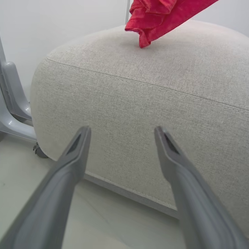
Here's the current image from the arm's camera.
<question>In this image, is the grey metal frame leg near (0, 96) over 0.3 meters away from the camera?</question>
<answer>Yes.</answer>
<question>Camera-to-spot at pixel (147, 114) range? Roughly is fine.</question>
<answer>Around 0.24 meters.</answer>
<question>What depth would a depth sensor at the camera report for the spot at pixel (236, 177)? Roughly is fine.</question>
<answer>Around 0.23 meters.</answer>
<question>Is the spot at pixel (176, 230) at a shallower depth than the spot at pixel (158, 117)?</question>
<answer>No.</answer>
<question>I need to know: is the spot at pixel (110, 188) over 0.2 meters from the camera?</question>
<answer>Yes.</answer>
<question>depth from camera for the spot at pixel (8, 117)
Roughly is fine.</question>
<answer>Around 0.53 meters.</answer>
